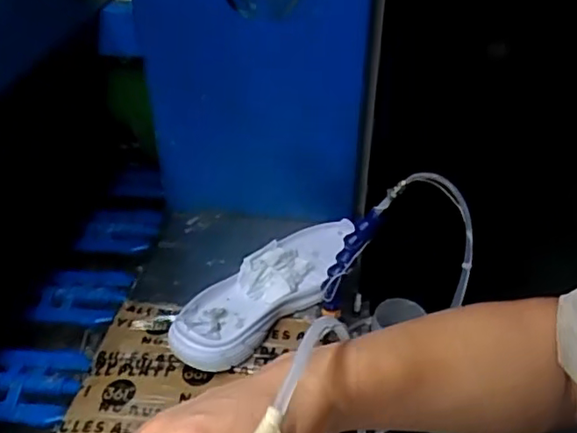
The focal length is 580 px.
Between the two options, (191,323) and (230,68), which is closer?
(191,323)

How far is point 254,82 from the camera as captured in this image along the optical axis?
0.759 meters

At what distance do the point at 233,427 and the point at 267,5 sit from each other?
21.00 inches

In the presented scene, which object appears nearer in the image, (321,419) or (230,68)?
(321,419)

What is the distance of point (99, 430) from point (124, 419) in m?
0.025

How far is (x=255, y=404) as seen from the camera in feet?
0.928

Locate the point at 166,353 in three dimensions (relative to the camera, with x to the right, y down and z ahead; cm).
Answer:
(-13.7, 15.3, 65.8)

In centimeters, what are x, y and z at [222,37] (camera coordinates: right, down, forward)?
(-8.1, -22.0, 71.0)

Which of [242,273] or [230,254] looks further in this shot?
[230,254]

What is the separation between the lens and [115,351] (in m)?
0.657

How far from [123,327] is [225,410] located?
45.0cm

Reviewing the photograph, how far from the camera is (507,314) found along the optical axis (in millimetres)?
384

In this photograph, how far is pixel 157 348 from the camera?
66.5cm

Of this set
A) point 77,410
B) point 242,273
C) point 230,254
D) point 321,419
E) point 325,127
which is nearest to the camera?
point 321,419

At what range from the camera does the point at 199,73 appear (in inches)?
29.03

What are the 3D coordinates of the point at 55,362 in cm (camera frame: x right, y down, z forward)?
(-27.2, 17.1, 69.0)

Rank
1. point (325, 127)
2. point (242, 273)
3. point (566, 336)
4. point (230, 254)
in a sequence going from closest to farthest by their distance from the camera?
point (566, 336), point (242, 273), point (230, 254), point (325, 127)

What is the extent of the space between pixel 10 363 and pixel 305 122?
1.655 ft

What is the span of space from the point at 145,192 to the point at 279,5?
0.419 meters

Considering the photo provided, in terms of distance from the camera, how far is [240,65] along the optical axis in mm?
743

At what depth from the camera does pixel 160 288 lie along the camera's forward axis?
77.5cm

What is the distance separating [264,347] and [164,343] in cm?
11.4

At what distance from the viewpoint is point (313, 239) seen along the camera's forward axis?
0.777 m
